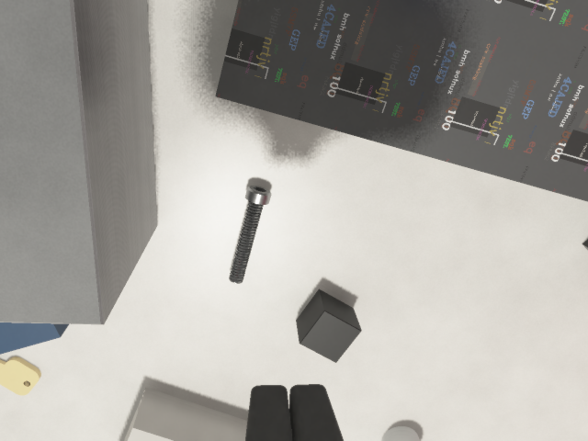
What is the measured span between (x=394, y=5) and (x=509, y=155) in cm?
8.4

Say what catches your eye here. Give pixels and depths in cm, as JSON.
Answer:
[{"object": "box", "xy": [6, 158], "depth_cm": 13.5}, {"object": "bolt", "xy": [248, 231], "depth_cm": 24.1}, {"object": "book", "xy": [455, 79], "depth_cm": 20.9}, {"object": "cube", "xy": [327, 326], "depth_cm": 24.7}, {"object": "key", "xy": [8, 370], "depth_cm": 26.5}]

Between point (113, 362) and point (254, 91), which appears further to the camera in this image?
point (113, 362)

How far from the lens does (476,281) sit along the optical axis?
0.886ft

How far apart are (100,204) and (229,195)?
97 mm

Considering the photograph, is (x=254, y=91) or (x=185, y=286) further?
(x=185, y=286)

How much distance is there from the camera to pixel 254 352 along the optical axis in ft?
0.91

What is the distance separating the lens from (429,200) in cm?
25.2

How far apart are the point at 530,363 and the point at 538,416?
0.133ft

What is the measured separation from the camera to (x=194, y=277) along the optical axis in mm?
257

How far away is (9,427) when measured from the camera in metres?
0.28

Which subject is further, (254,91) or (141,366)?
(141,366)

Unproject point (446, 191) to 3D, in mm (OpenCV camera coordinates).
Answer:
(77, -15, 251)

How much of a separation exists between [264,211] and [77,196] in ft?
0.39

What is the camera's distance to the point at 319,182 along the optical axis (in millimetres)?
244

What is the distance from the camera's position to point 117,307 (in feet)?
0.85

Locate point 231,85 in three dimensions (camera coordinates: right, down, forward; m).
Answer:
(-0.026, -0.057, 0.203)

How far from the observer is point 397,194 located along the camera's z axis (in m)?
0.25
